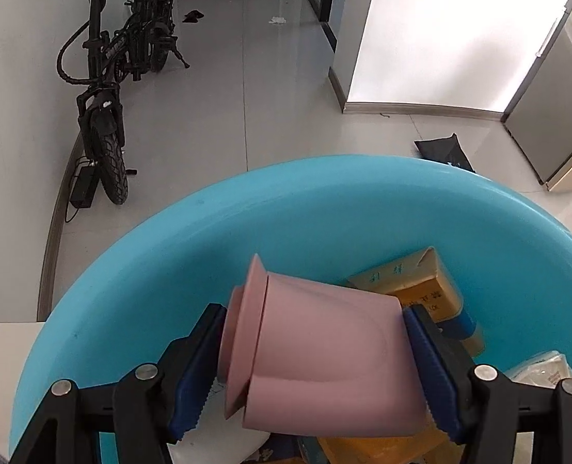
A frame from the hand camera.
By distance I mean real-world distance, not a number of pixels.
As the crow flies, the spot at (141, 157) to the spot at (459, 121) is 1.6 metres.
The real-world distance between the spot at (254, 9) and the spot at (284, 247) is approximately 2.5 metres.
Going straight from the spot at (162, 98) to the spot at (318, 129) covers 0.8 metres.
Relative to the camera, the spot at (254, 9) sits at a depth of 2.0 metres.
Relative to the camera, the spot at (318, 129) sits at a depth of 1.3 metres.
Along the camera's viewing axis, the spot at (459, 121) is 1.4 metres out.
